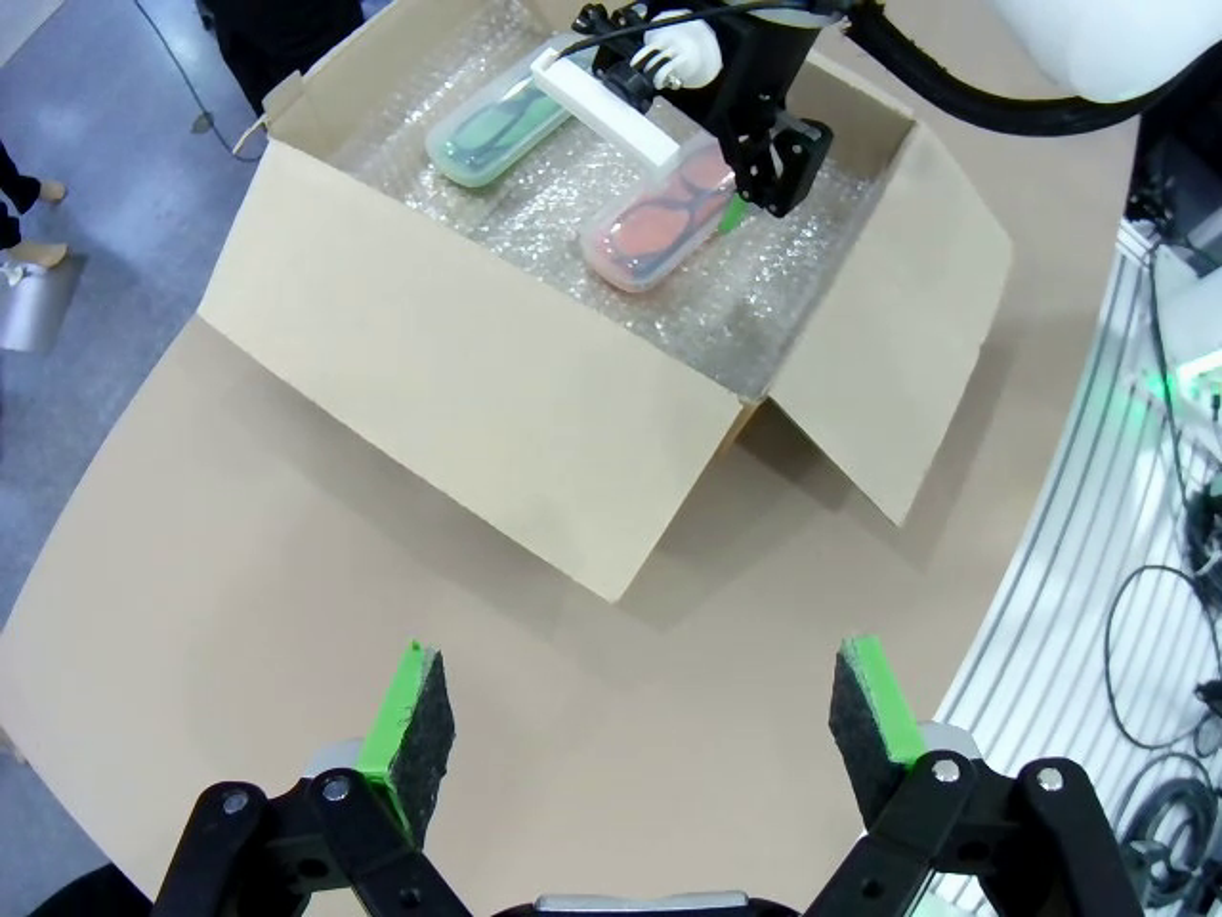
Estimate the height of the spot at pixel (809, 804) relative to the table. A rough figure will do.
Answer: The spot at pixel (809, 804) is 0 inches above the table.
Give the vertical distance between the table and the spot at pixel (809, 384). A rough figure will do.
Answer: Relative to the table, the height of the spot at pixel (809, 384) is 4 inches.
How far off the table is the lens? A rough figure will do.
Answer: The camera is 16 inches above the table.
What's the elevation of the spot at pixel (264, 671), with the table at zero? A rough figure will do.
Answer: Relative to the table, the height of the spot at pixel (264, 671) is 0 inches.
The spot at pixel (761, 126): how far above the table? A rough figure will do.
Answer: Relative to the table, the height of the spot at pixel (761, 126) is 6 inches.
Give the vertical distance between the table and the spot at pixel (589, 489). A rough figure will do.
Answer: Relative to the table, the height of the spot at pixel (589, 489) is 3 inches.
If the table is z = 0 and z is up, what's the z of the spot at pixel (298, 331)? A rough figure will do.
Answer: Relative to the table, the height of the spot at pixel (298, 331) is 2 inches.
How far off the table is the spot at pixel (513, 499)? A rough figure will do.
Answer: Measured up from the table, the spot at pixel (513, 499) is at 2 inches.
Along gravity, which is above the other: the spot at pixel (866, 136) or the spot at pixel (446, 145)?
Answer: The one that's higher is the spot at pixel (866, 136).
